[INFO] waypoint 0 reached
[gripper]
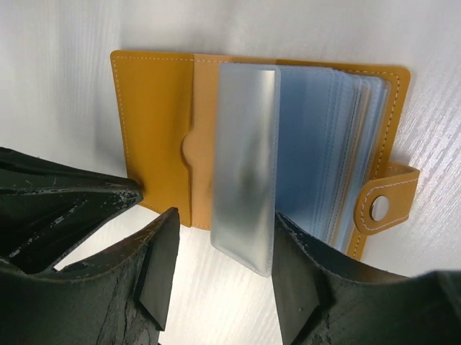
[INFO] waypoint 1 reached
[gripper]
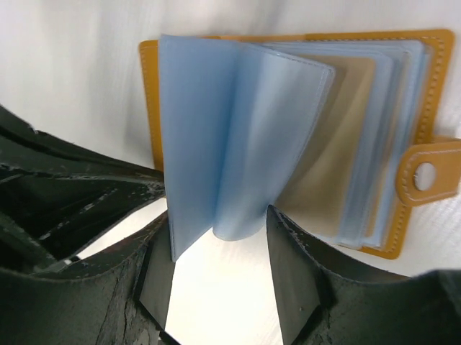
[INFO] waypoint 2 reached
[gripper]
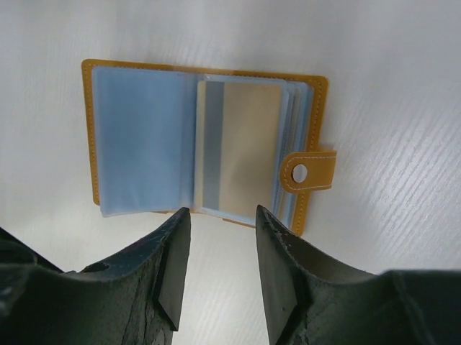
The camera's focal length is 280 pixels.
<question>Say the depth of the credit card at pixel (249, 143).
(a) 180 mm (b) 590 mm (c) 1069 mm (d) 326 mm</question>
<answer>a</answer>
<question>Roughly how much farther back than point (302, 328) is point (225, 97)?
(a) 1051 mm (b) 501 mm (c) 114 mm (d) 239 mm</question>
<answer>c</answer>
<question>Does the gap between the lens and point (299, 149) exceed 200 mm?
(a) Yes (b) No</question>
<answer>b</answer>
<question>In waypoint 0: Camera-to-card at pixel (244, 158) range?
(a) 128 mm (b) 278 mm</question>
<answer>a</answer>
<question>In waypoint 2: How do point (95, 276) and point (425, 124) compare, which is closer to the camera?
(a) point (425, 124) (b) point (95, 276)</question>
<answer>b</answer>
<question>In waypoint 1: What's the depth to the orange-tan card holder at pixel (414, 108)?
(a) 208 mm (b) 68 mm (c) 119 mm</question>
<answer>c</answer>
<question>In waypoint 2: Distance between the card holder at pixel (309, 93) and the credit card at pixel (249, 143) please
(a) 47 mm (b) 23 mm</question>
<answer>a</answer>
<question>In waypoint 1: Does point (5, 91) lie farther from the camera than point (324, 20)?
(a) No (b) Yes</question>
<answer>b</answer>
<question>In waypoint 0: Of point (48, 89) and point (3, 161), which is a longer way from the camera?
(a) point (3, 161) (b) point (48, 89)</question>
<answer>b</answer>
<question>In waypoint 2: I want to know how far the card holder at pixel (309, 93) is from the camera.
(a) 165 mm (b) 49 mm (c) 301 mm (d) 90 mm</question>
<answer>a</answer>
